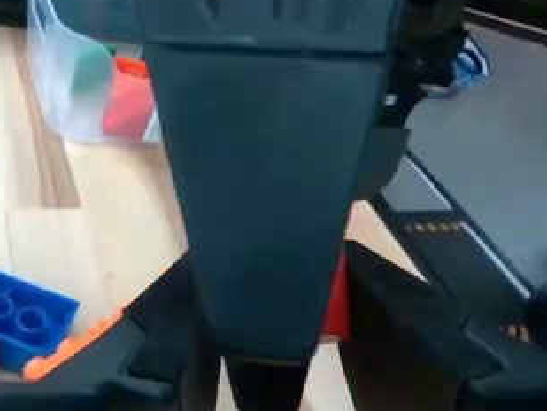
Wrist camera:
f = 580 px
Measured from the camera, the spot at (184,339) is 6.8 cm away.
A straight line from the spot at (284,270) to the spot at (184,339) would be 1.4 cm long.
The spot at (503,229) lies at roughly 222.3 cm from the camera.
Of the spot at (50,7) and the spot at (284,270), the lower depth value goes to the spot at (284,270).
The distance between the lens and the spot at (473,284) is 188.1 cm.
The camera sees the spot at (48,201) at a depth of 32.7 cm.
